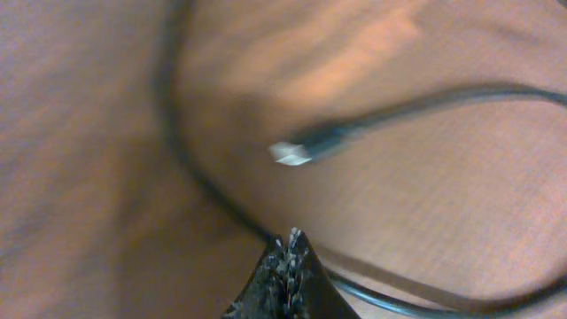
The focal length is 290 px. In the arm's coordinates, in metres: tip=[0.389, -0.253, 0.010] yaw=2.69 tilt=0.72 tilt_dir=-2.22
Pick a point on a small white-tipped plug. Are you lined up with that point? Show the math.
Small white-tipped plug: pixel (291, 152)
Where the gripper would land if lowered vertically: (279, 263)
Offset right in the image ≈ 0.007 m
Offset up in the image ≈ 0.042 m
Image right, in the arm's axes = (cos(yaw), sin(yaw)) = (cos(2.69), sin(2.69)) = (-0.900, 0.436)
Image up, in the arm's axes = (-sin(yaw), cos(yaw)) = (-0.436, -0.900)
Move = offset right × image right + offset up × image up = 0.007 × (-0.900, 0.436) + 0.042 × (-0.436, -0.900) = (-0.025, -0.035) m
Goal = tip + move = (0.389, -0.253) + (-0.025, -0.035) = (0.364, -0.288) m
Distance to move = √((-0.025)² + (-0.035)²) = 0.043 m
Lined up (within 0.02 m)? 0.043 ≥ 0.02, so no
